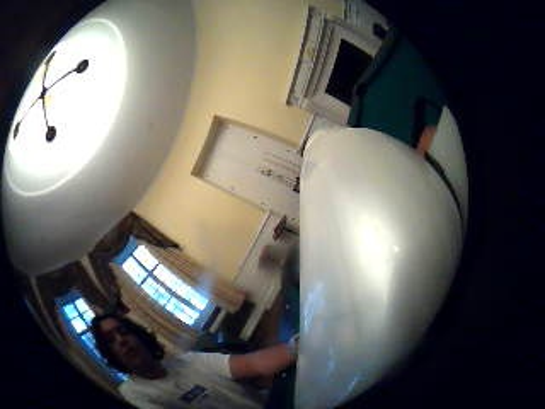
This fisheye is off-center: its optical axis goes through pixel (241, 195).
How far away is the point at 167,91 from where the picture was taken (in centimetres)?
209.7

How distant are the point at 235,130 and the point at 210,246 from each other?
2.649 meters

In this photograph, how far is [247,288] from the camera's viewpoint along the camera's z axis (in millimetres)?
2098

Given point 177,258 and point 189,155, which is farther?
point 189,155

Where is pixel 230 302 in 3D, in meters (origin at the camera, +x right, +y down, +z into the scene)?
(-0.174, 1.723, 1.739)

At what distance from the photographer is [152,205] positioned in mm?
2844

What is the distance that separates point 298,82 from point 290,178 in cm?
181.2

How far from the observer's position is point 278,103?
2055 millimetres

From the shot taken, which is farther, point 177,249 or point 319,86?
point 177,249

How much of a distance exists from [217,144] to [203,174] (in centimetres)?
81.5

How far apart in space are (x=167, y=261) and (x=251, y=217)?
1762 mm

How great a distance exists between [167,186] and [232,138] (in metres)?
1.932

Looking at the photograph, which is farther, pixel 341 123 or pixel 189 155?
pixel 189 155

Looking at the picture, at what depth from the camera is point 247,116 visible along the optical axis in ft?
7.779

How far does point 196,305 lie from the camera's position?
6.980ft

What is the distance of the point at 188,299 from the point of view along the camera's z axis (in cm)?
219.3

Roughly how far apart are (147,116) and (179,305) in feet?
13.423

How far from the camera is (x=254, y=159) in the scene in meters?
2.803

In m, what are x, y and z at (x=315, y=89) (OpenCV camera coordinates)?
(1.279, -1.835, 1.663)

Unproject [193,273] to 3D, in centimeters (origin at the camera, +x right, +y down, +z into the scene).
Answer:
(-81.8, 132.4, 194.8)

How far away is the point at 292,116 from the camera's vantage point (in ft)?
6.850
